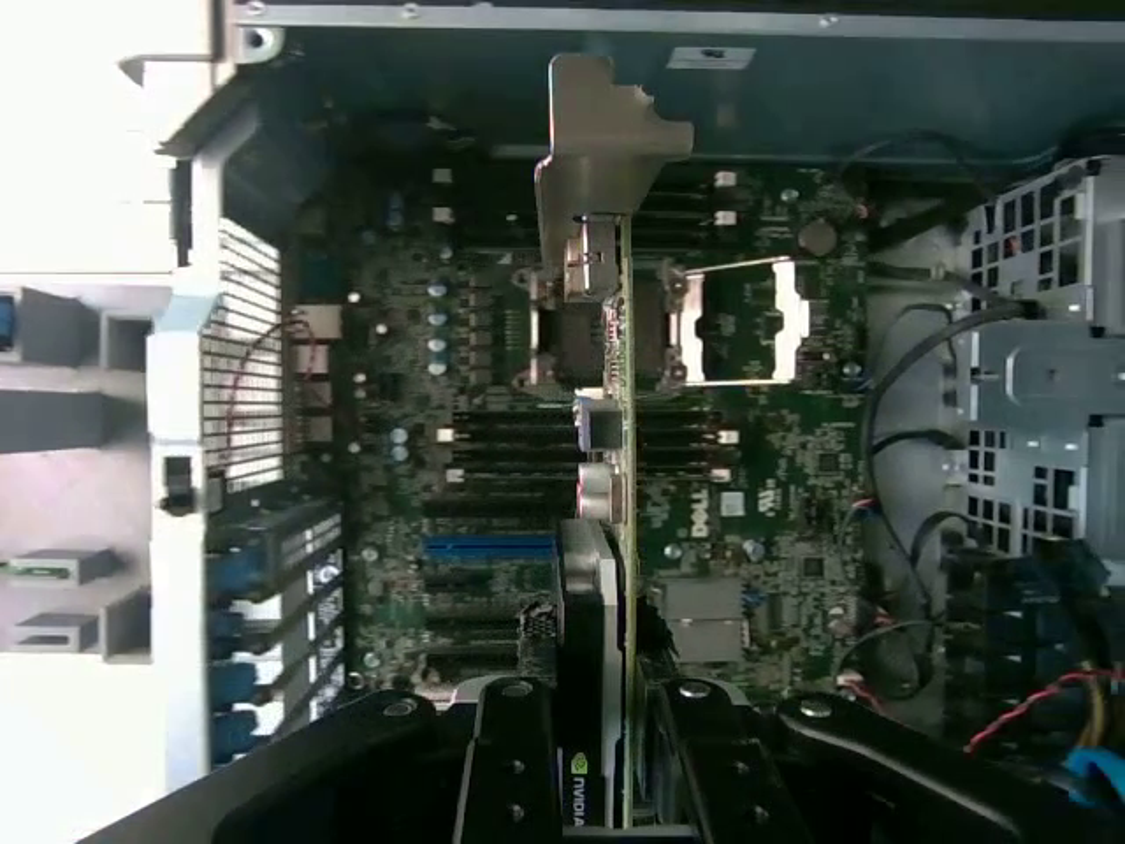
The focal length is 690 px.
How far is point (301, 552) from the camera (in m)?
0.305
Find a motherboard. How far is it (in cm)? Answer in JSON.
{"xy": [450, 417], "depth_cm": 37.2}
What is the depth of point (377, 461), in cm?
37.5
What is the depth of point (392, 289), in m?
0.372
